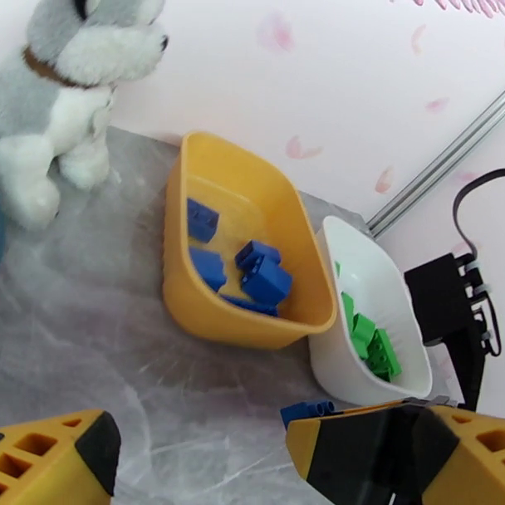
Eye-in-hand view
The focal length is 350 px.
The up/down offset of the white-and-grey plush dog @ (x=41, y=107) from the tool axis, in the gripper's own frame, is 9.4 centimeters up.
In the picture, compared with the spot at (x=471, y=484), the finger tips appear higher.
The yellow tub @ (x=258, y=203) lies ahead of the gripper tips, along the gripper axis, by 38.4 centimeters.
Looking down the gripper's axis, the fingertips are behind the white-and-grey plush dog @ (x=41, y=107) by 15.5 centimeters.
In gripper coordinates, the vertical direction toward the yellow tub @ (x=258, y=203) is down.
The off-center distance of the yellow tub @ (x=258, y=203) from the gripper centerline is 1.4 centimeters to the left.
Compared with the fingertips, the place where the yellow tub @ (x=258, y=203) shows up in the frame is higher.
